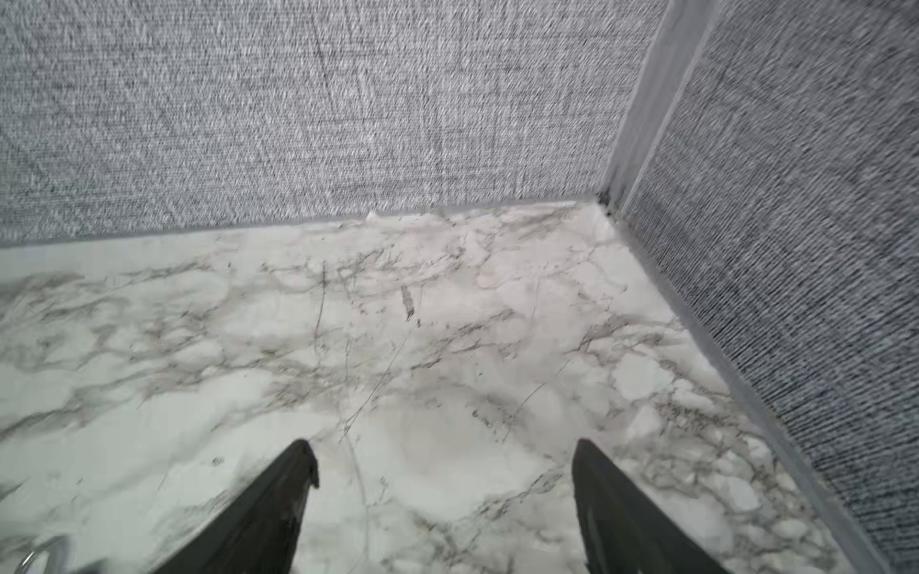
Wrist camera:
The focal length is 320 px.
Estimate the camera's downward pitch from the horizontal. 49 deg
